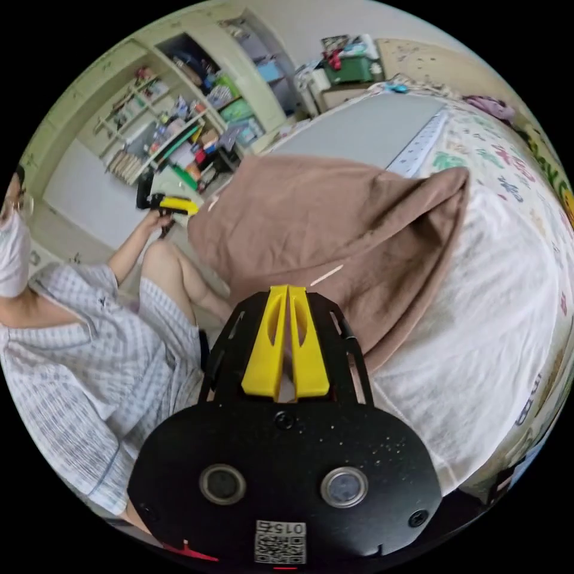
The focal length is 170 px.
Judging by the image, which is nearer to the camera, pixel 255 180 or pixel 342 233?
pixel 342 233

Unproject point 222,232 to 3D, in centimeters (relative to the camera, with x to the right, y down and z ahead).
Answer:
(-21.1, -19.1, 50.5)

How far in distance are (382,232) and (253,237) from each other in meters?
0.32

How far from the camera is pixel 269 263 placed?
0.39 m

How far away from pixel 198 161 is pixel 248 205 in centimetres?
331.0

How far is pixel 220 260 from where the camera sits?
0.49m

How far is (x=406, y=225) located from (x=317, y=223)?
196 mm

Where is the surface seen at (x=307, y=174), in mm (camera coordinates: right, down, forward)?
(59, -344, 428)

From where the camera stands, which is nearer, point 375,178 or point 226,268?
point 375,178

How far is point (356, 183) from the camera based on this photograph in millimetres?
345

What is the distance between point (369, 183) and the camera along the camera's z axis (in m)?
0.33

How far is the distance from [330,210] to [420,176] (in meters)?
0.28

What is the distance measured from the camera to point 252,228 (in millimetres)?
445

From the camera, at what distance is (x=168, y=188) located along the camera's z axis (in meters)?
2.02

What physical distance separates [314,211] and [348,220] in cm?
8.8

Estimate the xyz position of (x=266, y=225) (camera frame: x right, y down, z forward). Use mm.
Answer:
(-55, -173, 425)

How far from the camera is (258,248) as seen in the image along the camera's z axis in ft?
1.38

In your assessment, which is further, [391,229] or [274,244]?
[274,244]

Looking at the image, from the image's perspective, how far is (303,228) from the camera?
0.38m

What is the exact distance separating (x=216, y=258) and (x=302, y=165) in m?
0.41

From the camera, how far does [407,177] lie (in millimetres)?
305
